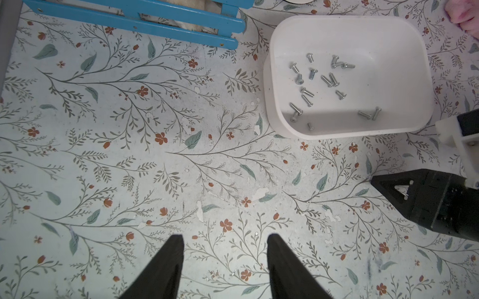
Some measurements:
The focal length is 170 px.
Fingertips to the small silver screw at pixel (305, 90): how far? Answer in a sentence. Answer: I estimate 10.9 in.
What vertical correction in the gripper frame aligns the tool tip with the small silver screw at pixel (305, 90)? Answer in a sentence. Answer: Move 1.6 in up.
